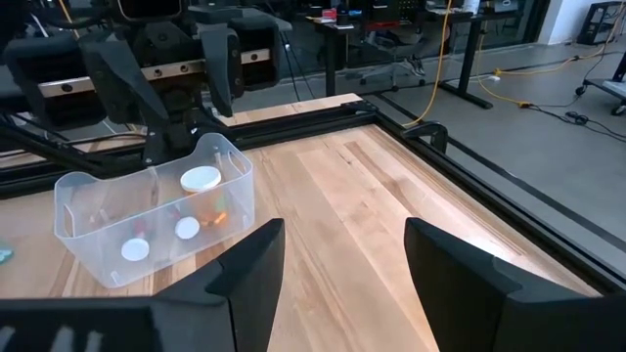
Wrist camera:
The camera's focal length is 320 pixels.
Tell me the sideways offset of the white round cap at 201,179 relative to the end effector.
(A) right 148 millimetres
(B) left 148 millimetres
(B) left 148 millimetres
I need the approach-axis distance from the fingertips to the white round cap at 201,179.
(A) 473 millimetres
(B) 243 millimetres
(B) 243 millimetres
